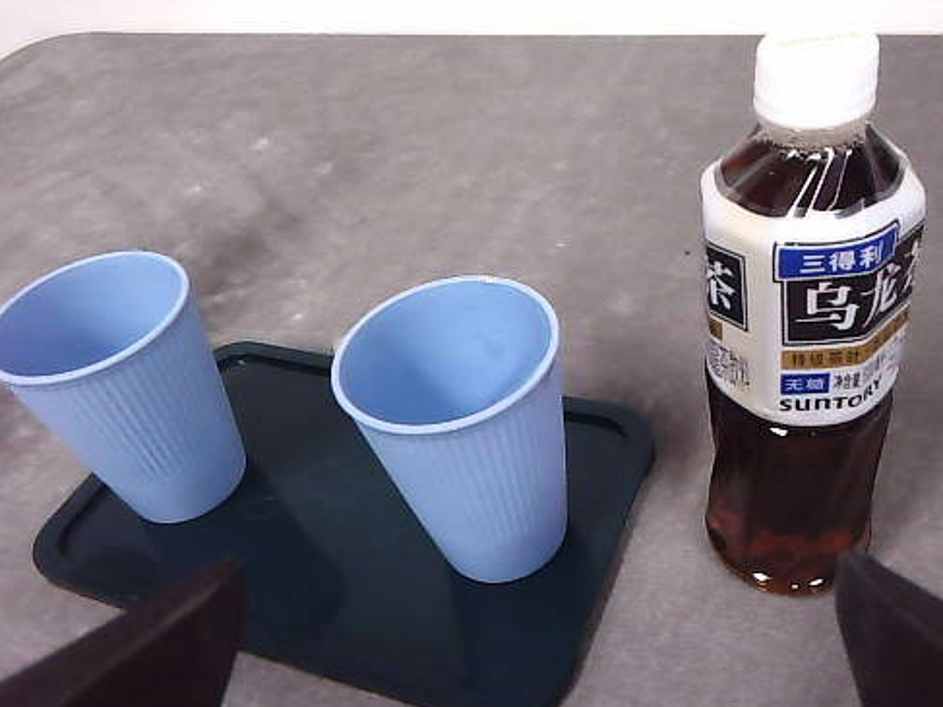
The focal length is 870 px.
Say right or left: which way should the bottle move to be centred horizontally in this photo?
left

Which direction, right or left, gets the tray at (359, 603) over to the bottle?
right

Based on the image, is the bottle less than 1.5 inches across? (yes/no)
No.

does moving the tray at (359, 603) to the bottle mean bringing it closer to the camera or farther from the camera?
closer

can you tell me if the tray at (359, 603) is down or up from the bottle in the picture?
down

